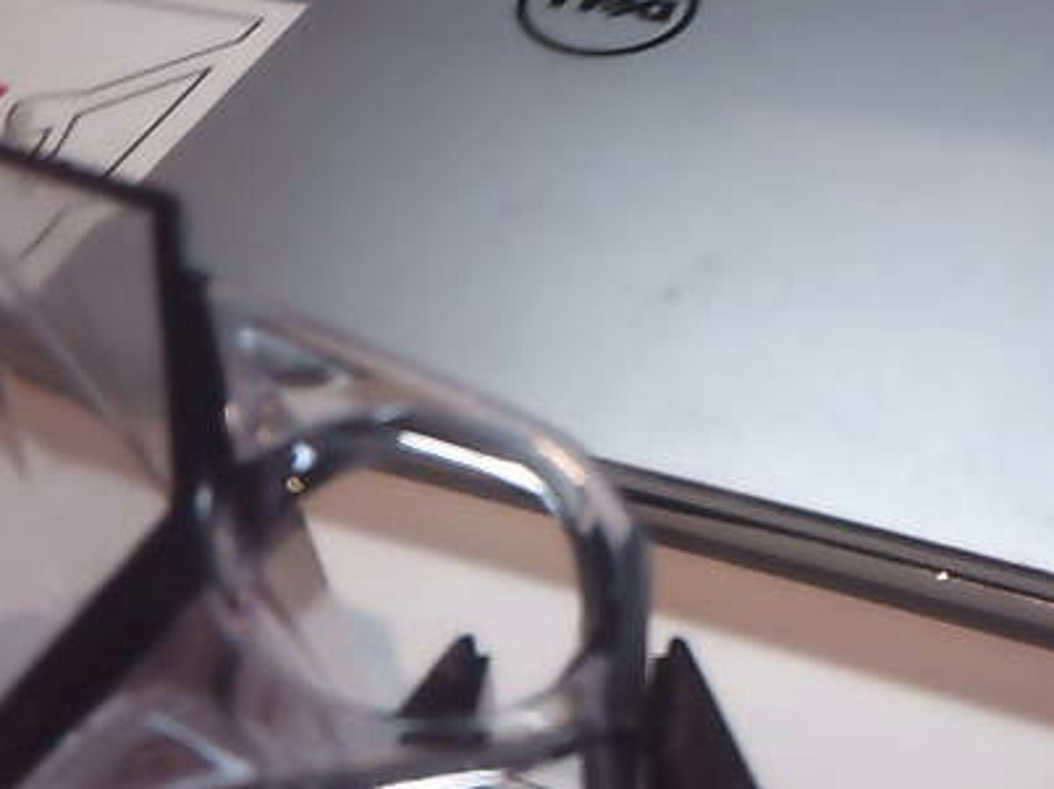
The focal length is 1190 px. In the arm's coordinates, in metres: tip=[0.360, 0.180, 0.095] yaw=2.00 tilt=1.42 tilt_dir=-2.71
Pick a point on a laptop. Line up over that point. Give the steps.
Laptop: at (879, 197)
Where the gripper would land: below the image
Offset right in the image ≈ 0.040 m
Offset up in the image ≈ 0.116 m
Image right, in the arm's axes = (cos(yaw), sin(yaw)) = (cos(2.00), sin(2.00)) = (-0.416, 0.909)
Image up, in the arm's axes = (-sin(yaw), cos(yaw)) = (-0.909, -0.416)
Move = offset right × image right + offset up × image up = 0.040 × (-0.416, 0.909) + 0.116 × (-0.909, -0.416) = (-0.122, -0.012) m
New position = tip + move = (0.360, 0.180) + (-0.122, -0.012) = (0.238, 0.168) m
Distance to move = √((-0.122)² + (-0.012)²) = 0.123 m
Lined up before the move (within 0.02 m)? 0.123 ≥ 0.02, so no
